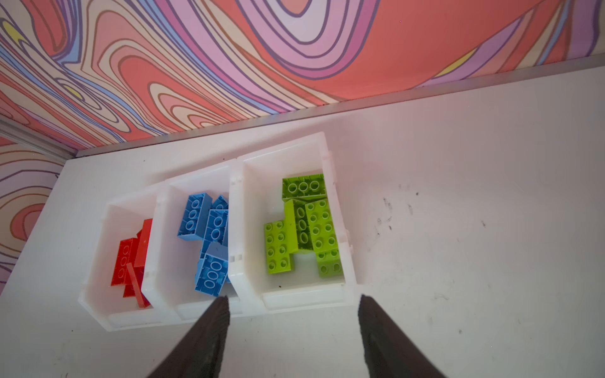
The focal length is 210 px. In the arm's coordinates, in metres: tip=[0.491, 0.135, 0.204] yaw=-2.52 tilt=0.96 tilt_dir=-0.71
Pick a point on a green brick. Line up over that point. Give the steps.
Green brick: pixel (280, 261)
Where the gripper would land: (335, 302)
Error right in the image ≈ -0.065 m
Error up in the image ≈ 0.043 m
Image right, in the arm's axes = (cos(yaw), sin(yaw)) = (cos(-2.52), sin(-2.52)) = (-0.813, -0.582)
Image up, in the arm's axes = (-sin(yaw), cos(yaw)) = (0.582, -0.813)
Move = error right × image right + error up × image up = -0.065 × (-0.813, -0.582) + 0.043 × (0.582, -0.813) = (0.078, 0.003) m
Target = tip + move = (0.491, 0.135) + (0.078, 0.003) = (0.569, 0.138) m
Length of the move = √(0.078² + 0.003²) = 0.078 m
Lined up before the move (within 0.02 m)? 0.078 ≥ 0.02, so no
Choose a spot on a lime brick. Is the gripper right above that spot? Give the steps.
Lime brick: pixel (299, 243)
Where the gripper would land: (335, 302)
Error right in the image ≈ -0.039 m
Error up in the image ≈ 0.062 m
Image right, in the arm's axes = (cos(yaw), sin(yaw)) = (cos(-2.52), sin(-2.52)) = (-0.813, -0.582)
Image up, in the arm's axes = (-sin(yaw), cos(yaw)) = (0.582, -0.813)
Move = error right × image right + error up × image up = -0.039 × (-0.813, -0.582) + 0.062 × (0.582, -0.813) = (0.068, -0.028) m
Target = tip + move = (0.491, 0.135) + (0.068, -0.028) = (0.559, 0.107) m
Length of the move = √(0.068² + (-0.028)²) = 0.074 m
Lined up (within 0.02 m)? 0.074 ≥ 0.02, so no
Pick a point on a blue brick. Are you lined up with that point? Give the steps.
Blue brick: pixel (192, 230)
Where the gripper would land: (335, 302)
Error right in the image ≈ -0.195 m
Error up in the image ≈ 0.088 m
Image right, in the arm's axes = (cos(yaw), sin(yaw)) = (cos(-2.52), sin(-2.52)) = (-0.813, -0.582)
Image up, in the arm's axes = (-sin(yaw), cos(yaw)) = (0.582, -0.813)
Move = error right × image right + error up × image up = -0.195 × (-0.813, -0.582) + 0.088 × (0.582, -0.813) = (0.210, 0.042) m
Target = tip + move = (0.491, 0.135) + (0.210, 0.042) = (0.701, 0.177) m
Length of the move = √(0.210² + 0.042²) = 0.214 m
Lined up (within 0.02 m)? 0.214 ≥ 0.02, so no
